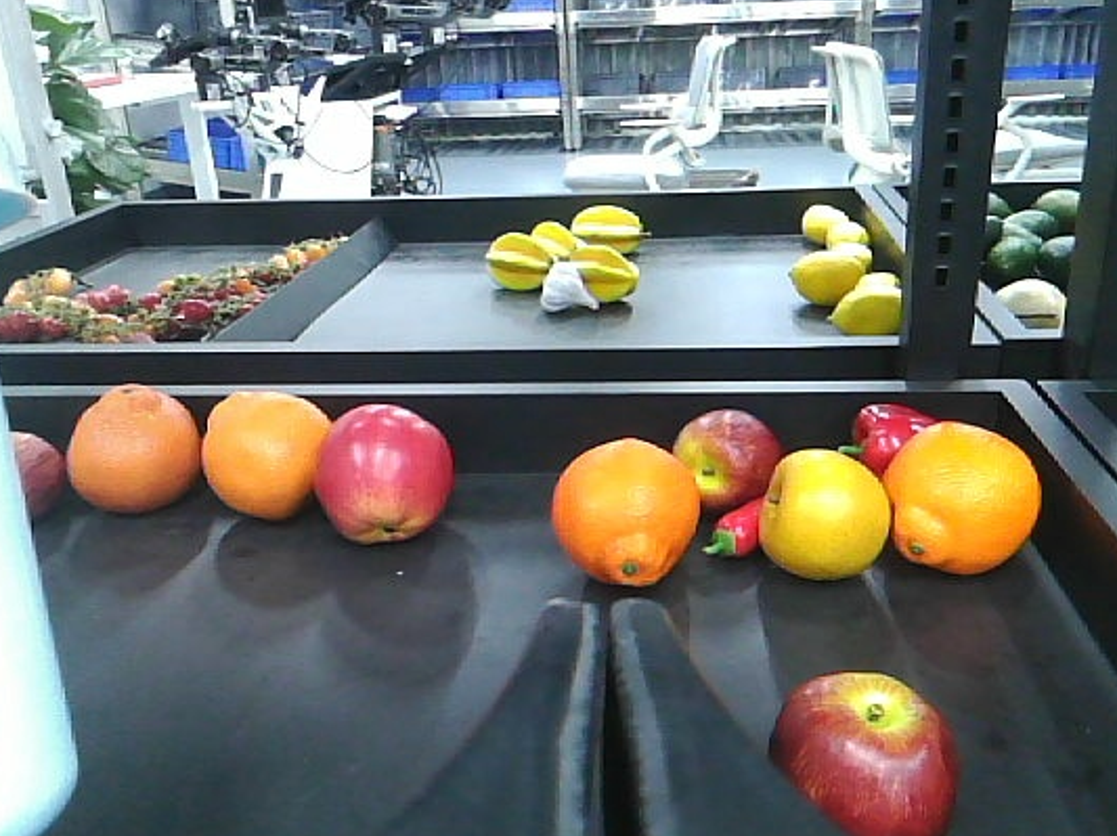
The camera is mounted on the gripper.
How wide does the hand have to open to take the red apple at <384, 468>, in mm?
93 mm.
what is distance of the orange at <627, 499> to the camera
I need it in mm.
640 mm.
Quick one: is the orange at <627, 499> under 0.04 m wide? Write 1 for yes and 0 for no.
0
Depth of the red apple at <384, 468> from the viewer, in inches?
27.7 in.
